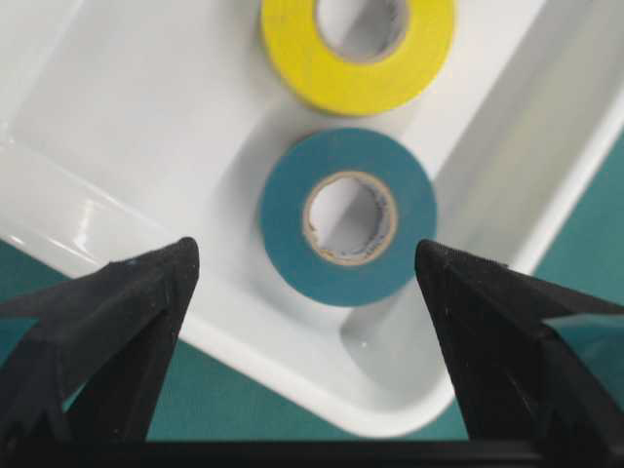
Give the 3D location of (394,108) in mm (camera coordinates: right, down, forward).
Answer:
(36, -47, 242)

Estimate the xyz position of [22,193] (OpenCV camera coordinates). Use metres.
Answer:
(-0.100, -0.012, 0.220)

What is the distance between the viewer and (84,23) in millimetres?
239

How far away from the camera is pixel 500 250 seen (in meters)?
0.24

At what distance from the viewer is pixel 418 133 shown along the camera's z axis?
0.861 ft

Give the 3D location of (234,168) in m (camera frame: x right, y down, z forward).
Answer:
(-0.028, -0.025, 0.253)

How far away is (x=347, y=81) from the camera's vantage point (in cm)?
23.7

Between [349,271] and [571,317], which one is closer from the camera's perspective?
[571,317]

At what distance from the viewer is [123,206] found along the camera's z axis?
0.25m

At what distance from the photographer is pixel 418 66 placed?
23.9cm

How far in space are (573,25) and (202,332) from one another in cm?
20.1

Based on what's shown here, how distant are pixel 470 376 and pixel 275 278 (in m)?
0.14

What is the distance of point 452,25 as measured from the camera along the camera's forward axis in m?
0.24

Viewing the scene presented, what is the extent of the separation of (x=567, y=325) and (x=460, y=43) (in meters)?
0.19

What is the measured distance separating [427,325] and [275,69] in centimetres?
12.1

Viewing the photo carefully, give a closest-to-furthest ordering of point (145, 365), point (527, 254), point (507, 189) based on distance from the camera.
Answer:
point (145, 365) → point (527, 254) → point (507, 189)

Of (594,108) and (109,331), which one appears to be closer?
(109,331)

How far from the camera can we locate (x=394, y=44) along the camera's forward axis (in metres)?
0.24

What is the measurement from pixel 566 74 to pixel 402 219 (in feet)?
0.30

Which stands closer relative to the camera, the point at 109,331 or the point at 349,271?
the point at 109,331

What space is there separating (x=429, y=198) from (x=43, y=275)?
0.16 metres

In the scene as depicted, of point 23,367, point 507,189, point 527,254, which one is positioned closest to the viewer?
point 23,367

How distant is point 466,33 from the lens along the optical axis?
0.855 feet
